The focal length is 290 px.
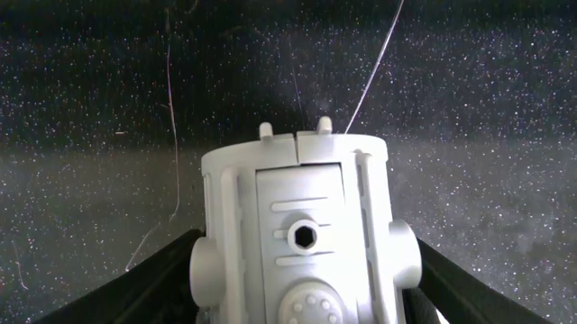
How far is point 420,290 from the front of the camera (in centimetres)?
7.0

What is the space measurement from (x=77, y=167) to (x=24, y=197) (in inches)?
0.99

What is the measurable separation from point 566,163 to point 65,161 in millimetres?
223

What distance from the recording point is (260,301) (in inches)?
2.63

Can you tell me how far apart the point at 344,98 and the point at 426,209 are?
0.198 feet

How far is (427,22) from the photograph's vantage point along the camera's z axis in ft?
0.458

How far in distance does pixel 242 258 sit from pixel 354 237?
0.088 feet

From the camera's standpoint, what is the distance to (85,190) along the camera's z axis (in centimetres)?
12.7

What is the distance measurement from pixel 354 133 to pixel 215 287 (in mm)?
90

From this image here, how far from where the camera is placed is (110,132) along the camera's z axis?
5.16 inches

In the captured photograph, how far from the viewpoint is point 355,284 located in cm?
6.7

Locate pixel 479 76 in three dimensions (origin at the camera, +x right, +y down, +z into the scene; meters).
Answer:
(0.092, -0.040, 0.135)

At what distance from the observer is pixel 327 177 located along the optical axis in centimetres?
7.1

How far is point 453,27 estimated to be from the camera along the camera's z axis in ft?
0.456

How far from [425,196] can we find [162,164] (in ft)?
0.379

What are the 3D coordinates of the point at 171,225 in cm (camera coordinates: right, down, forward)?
(-4.7, 2.7, 12.5)

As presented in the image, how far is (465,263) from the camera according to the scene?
0.122 m

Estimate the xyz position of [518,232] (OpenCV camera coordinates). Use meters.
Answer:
(0.101, 0.030, 0.124)
